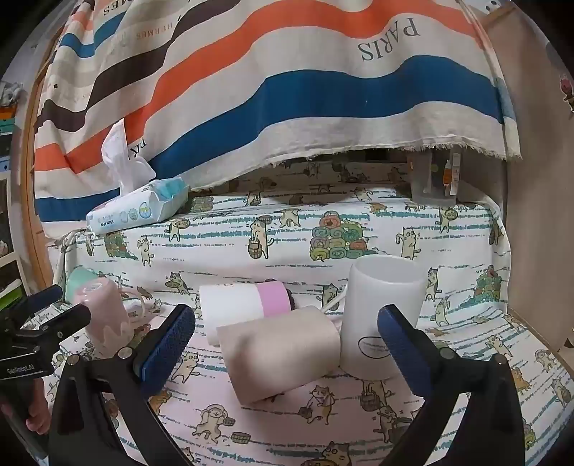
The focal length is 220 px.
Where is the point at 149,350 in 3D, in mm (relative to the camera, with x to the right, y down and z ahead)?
(-52, 41, 65)

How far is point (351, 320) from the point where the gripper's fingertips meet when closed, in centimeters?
8.9

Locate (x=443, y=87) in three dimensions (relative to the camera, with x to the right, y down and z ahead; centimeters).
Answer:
(17.6, -17.4, 15.2)

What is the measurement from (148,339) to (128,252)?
13.24 inches

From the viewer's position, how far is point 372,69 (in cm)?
22.9

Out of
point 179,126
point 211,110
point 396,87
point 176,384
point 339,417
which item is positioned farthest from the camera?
point 179,126

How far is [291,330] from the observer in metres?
0.182

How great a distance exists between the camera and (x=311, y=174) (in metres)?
0.414

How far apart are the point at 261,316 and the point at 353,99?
298 millimetres

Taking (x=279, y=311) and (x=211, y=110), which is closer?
(x=279, y=311)

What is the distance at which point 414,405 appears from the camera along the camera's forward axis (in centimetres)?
13.4

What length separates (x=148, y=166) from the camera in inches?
13.18

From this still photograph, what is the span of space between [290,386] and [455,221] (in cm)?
30.3

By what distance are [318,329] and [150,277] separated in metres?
0.290

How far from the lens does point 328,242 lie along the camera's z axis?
0.275 m

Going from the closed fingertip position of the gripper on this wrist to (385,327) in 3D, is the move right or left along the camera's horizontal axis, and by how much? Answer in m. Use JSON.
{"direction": "right", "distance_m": 0.049}

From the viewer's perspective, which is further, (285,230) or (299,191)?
(299,191)

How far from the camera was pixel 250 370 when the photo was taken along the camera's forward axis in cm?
15.1

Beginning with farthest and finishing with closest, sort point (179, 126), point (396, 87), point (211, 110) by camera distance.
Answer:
point (179, 126), point (211, 110), point (396, 87)

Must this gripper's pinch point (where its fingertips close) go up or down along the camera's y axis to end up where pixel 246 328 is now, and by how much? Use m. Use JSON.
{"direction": "down", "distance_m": 0.042}

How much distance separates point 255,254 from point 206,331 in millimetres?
116

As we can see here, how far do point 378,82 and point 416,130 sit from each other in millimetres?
98

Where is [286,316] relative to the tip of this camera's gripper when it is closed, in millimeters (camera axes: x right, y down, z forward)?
(-1, 35, 74)

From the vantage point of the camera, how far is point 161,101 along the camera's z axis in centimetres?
29.3

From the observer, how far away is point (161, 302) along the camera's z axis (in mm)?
346

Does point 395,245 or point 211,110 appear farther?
point 211,110

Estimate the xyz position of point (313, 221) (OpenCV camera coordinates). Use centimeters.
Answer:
(3.4, -2.6, 27.5)
